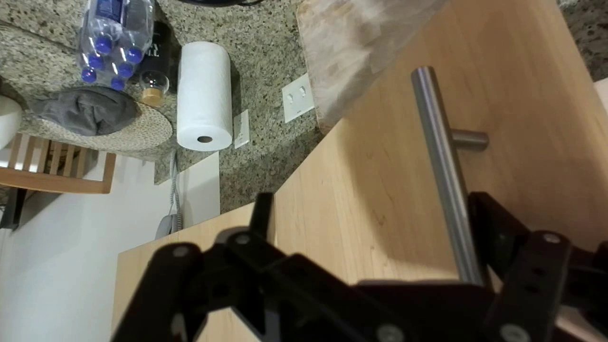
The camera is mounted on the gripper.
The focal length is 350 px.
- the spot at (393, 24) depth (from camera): 74.4 centimetres
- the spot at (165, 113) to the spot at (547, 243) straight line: 118.6 centimetres
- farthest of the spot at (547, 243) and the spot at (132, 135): the spot at (132, 135)
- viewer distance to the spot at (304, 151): 91.2 centimetres
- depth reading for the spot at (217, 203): 114.4 centimetres
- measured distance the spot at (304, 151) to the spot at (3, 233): 387.1 centimetres
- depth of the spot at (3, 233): 336.6 centimetres
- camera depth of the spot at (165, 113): 114.6 centimetres
